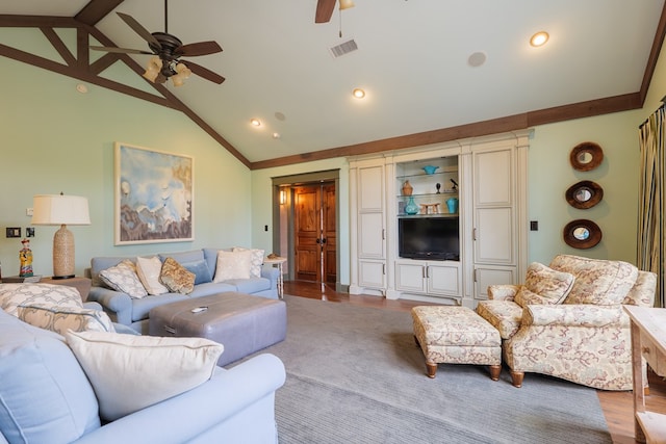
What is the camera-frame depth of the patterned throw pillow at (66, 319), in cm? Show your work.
Opposite edges: (18, 316), (113, 324)
Physical size parallel to the image plane ~ 39.0 cm
Size in the image = sqrt((113 - 18)**2 + (324 - 316)**2) = 95 px
Focal length ~ 310 px
Distance = focal length * physical size / size in the image = 310 * 39.0 / 95 = 127.3 cm
